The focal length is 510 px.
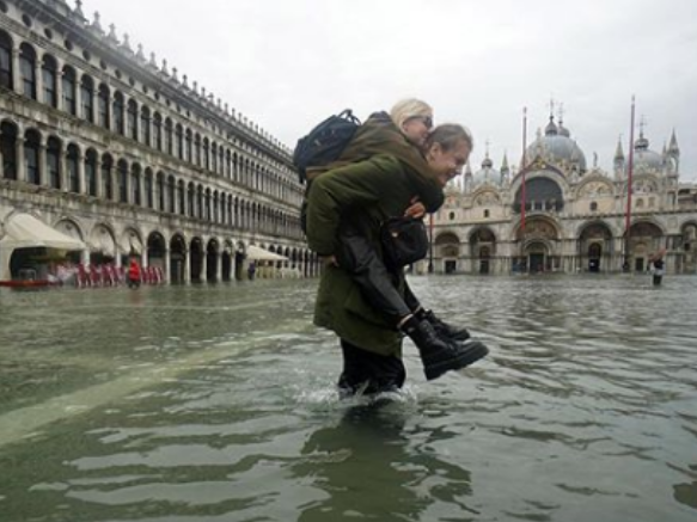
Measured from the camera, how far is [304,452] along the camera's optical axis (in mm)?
2444

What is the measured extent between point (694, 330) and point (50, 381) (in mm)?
7459

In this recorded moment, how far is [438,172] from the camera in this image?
3145 mm

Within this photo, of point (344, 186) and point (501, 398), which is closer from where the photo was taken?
point (344, 186)

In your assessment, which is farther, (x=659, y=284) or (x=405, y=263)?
(x=659, y=284)

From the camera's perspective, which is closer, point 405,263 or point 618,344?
point 405,263

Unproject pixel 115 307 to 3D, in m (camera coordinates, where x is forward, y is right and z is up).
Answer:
(10.71, -4.89, -0.98)

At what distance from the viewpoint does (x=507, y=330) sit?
6.90 m

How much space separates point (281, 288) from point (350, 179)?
18.7 m

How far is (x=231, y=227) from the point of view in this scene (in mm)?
40612

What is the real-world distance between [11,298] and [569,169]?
7358cm

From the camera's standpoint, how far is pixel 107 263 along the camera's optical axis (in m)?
26.9

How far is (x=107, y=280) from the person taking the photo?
2210cm

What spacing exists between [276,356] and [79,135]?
24376 mm

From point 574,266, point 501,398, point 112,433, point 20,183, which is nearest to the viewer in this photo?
point 112,433

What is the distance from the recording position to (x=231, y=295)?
15638 mm

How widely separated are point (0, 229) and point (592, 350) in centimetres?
2223

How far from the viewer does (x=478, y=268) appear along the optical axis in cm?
7697

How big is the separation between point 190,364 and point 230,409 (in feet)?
5.15

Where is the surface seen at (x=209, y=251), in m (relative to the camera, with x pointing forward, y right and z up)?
(39.07, -10.65, 0.74)

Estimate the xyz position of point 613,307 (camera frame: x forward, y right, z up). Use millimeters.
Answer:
(10256, 5432, -953)

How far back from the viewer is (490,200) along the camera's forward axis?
252ft

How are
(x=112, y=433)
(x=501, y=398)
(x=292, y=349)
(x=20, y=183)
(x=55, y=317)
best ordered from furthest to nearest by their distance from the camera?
(x=20, y=183) > (x=55, y=317) > (x=292, y=349) > (x=501, y=398) > (x=112, y=433)
